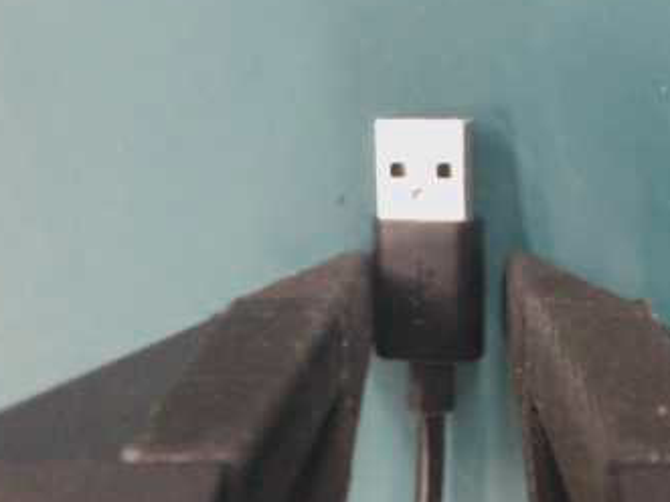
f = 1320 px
Prompt: Work out how far point x=177, y=45 is from the camera's viewpoint. (in millimeters) Roughly is fine.
Response: 180 mm

Prompt: Please report the distance between the lens and the USB near x=422, y=171. (in millimeters) Roughly is fine.
Response: 176 mm

Prompt: Find the real distance, not the image one, between point x=646, y=158 and the USB near x=422, y=171. (in millimeters) Roughly is fine.
Response: 30 mm

Prompt: Please determine how far apart point x=132, y=332 and point x=177, y=45 are. (in millimeters) Roughly is fine.
Response: 41 mm

